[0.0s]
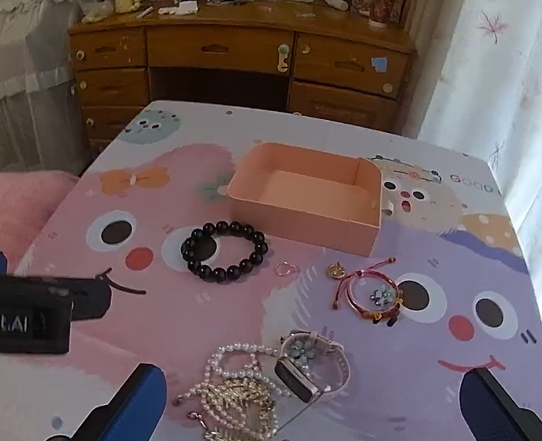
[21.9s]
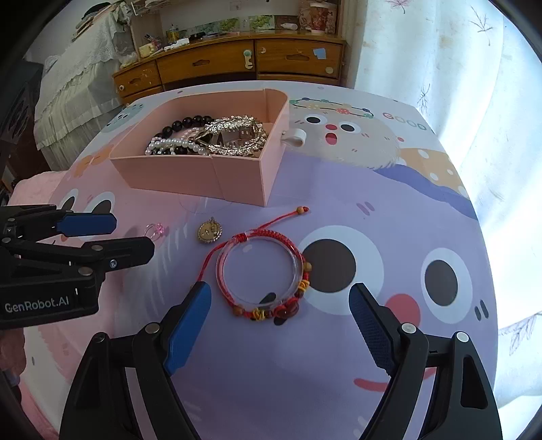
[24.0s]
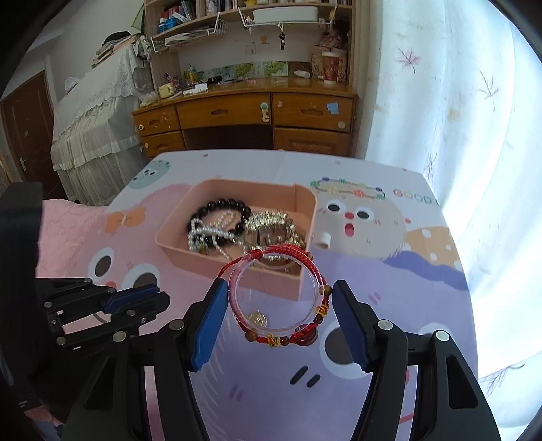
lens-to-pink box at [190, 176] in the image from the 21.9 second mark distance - 6 in
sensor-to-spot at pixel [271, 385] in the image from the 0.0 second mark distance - 11 in
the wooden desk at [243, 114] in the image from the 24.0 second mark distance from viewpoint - 32 in
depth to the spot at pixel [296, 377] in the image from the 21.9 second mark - 4 in
